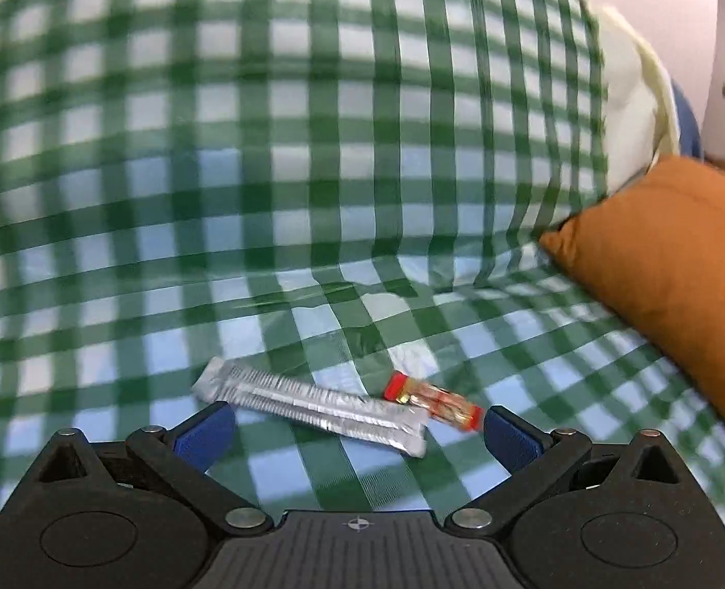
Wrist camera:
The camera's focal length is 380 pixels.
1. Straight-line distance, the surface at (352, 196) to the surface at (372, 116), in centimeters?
Around 7.6 cm, point to point.
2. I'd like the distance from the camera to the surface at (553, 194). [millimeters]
I'd say 427 mm.
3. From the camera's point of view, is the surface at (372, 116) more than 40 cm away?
no
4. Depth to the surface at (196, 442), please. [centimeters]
The camera is 9.8 cm from the surface at (196, 442).
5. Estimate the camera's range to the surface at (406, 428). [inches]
Roughly 9.1 in.
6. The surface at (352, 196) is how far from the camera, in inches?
I'd estimate 13.2 in.
